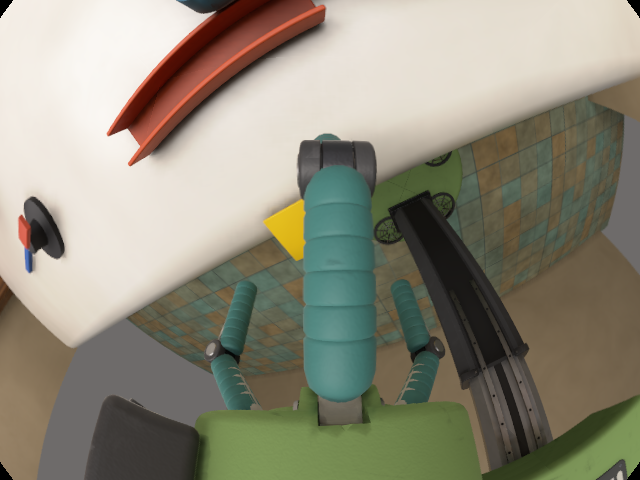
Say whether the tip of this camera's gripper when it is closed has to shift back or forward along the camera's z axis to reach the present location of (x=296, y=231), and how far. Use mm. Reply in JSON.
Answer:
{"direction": "forward", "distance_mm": 22}

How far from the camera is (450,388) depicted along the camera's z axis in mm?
1360

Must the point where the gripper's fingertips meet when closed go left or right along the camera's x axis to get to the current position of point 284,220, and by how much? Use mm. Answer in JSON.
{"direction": "left", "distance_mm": 25}

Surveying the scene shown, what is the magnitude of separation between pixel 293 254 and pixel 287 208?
0.121ft

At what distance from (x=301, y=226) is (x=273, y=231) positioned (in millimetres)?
19

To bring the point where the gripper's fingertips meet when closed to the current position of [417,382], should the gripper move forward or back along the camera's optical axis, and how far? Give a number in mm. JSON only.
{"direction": "back", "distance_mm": 47}

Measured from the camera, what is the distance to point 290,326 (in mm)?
1717

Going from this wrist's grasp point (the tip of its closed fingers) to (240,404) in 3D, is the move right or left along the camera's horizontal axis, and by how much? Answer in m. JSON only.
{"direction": "left", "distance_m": 0.034}

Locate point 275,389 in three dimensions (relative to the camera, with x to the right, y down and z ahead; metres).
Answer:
(-0.480, 1.612, 2.148)

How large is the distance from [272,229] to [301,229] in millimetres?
19

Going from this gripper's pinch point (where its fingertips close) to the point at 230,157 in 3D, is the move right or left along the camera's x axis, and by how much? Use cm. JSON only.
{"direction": "left", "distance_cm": 5.5}

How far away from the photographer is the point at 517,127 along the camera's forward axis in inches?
31.64

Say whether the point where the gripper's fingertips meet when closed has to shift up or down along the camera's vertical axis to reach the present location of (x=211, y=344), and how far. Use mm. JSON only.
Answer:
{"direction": "down", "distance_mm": 49}

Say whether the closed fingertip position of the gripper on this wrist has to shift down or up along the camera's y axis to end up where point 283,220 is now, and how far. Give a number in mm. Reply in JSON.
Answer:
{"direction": "up", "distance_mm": 19}

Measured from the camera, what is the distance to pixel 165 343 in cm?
207.0

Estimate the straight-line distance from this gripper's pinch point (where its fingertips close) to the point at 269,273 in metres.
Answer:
1.287

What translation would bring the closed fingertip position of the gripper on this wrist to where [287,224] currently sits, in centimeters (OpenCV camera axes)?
(-2.4, -1.6, 1.9)

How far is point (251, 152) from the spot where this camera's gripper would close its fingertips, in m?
0.070

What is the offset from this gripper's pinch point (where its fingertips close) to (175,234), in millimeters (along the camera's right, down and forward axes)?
(-113, -11, 24)

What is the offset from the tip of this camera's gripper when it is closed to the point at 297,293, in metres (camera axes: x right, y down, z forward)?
(-0.147, 0.337, 1.345)
